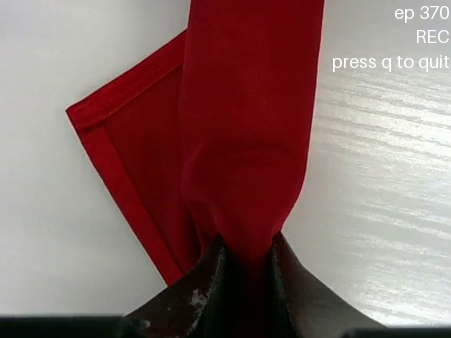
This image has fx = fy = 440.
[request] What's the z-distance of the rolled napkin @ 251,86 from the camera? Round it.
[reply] About 0.13m
